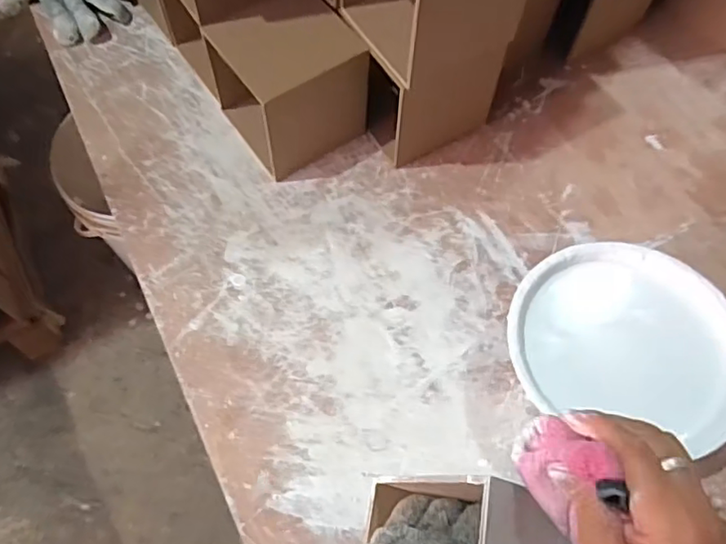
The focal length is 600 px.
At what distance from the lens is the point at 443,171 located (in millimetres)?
598

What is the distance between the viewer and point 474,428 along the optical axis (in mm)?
485

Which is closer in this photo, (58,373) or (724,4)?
(724,4)

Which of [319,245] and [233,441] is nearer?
[233,441]

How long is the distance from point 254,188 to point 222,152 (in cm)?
5.7

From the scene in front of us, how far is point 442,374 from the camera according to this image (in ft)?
1.649

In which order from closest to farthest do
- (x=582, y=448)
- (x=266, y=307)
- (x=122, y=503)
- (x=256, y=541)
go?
1. (x=582, y=448)
2. (x=256, y=541)
3. (x=266, y=307)
4. (x=122, y=503)

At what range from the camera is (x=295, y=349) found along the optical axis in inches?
20.12

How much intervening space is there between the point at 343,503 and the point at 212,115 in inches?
16.00

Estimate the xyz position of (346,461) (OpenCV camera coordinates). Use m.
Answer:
(-0.014, 0.149, 0.468)

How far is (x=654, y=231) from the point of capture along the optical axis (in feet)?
1.899

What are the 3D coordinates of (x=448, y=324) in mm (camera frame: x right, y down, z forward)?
(72, 46, 525)

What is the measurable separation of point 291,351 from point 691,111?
481mm

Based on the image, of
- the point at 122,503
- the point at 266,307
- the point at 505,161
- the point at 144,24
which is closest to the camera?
the point at 266,307

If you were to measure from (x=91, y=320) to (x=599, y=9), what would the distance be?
4.113 ft

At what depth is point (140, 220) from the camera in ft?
1.845

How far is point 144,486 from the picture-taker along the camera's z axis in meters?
1.303

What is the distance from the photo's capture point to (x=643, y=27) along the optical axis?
2.279 feet

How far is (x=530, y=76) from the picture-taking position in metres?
0.654

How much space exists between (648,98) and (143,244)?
1.760 ft

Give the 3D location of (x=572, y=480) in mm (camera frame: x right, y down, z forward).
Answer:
(105, 107, 311)

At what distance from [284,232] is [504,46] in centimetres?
25.2

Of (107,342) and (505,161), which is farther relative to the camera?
(107,342)
